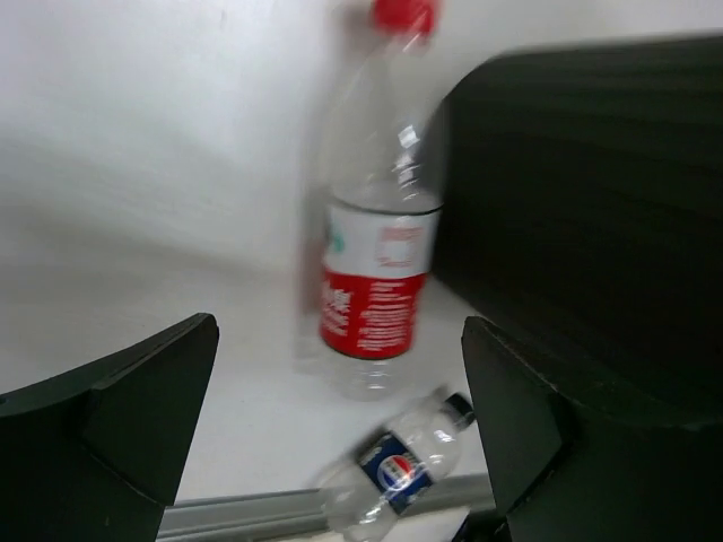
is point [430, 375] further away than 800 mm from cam No
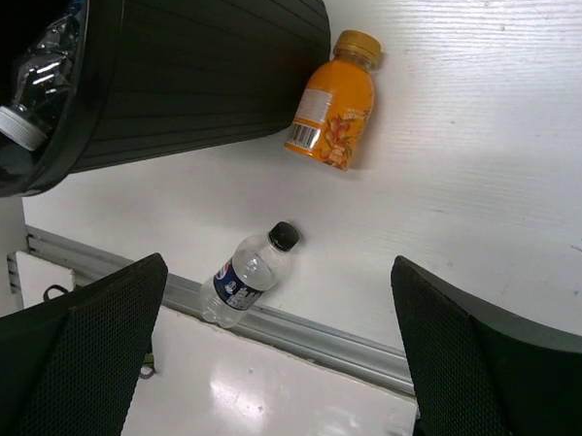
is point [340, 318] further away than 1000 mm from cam No
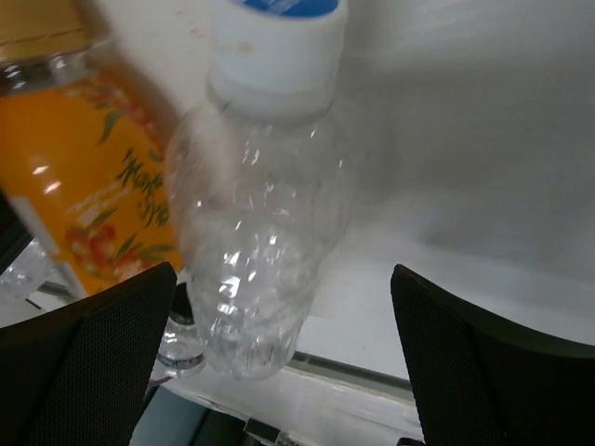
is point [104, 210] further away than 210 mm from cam No
